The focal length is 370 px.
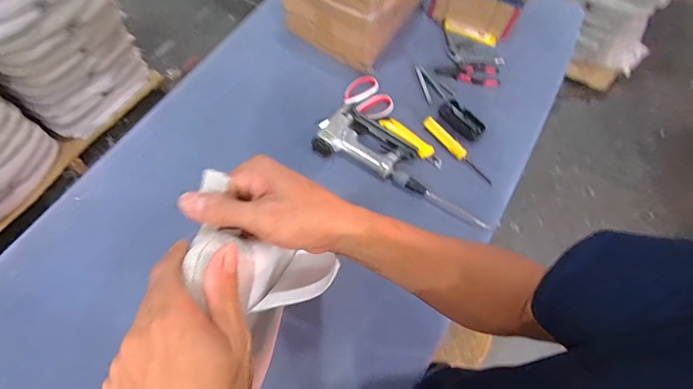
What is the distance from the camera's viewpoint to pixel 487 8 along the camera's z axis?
3.043 ft

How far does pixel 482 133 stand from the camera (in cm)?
82.0

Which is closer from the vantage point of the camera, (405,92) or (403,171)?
(403,171)

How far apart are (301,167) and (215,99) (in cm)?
26.1

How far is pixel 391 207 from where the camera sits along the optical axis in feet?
2.642

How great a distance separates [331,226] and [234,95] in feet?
2.330

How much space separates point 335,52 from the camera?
864 millimetres

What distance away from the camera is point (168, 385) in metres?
0.193

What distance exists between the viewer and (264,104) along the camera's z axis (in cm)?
85.5

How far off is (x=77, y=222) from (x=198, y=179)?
24.9 centimetres

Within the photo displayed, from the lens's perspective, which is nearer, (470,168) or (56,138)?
(470,168)

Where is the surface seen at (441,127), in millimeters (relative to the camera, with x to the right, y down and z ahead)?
(209, -146, 811)

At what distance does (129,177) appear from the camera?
796mm

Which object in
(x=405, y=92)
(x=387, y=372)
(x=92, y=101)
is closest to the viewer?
(x=387, y=372)

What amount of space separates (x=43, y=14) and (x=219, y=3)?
0.992 meters

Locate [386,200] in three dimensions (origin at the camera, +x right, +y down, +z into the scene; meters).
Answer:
(0.088, 0.015, 0.800)

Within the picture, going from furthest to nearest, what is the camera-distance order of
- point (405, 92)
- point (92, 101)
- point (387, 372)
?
point (92, 101) > point (405, 92) > point (387, 372)

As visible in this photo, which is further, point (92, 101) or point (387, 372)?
point (92, 101)

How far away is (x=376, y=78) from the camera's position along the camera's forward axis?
85.2 centimetres

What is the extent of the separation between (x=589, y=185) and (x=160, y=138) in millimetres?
1785

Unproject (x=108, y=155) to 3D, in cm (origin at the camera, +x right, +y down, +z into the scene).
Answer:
(-50.6, -8.2, 77.9)

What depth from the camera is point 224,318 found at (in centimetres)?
22.3

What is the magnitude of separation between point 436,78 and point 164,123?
2.113ft
